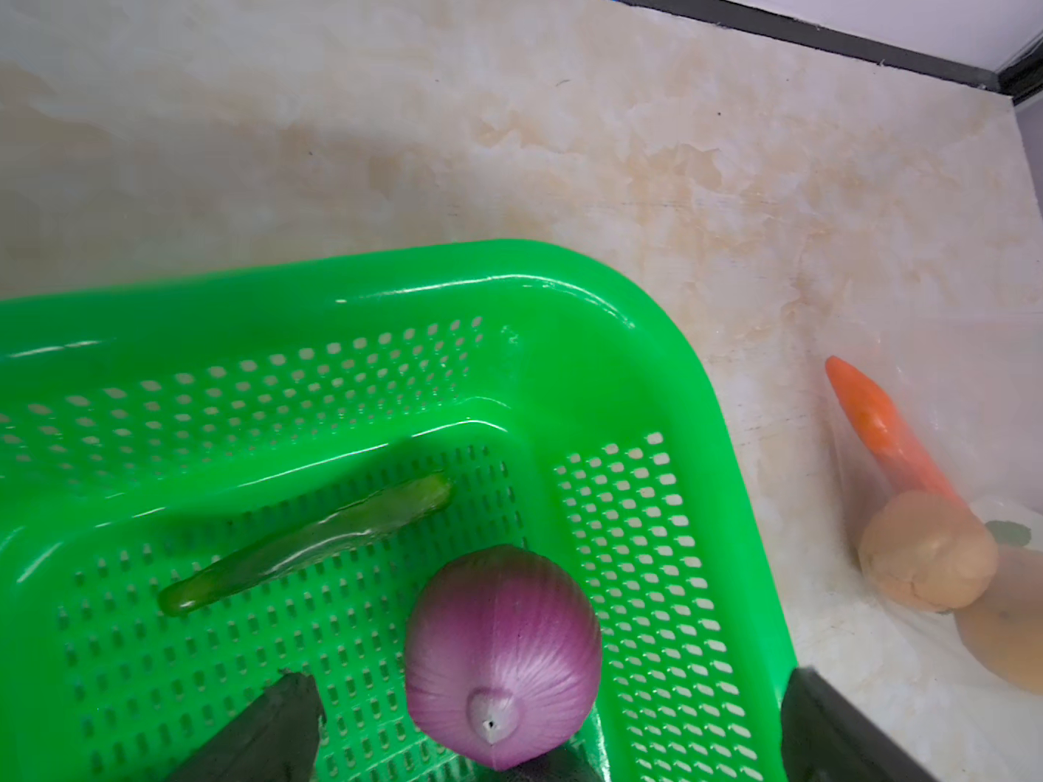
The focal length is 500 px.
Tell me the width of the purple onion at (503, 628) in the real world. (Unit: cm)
7.1 centimeters.
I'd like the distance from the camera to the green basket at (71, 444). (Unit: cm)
13.3 centimeters.
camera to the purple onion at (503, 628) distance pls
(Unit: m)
0.162 meters.
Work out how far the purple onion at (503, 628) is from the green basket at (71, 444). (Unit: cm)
13.1 centimeters.
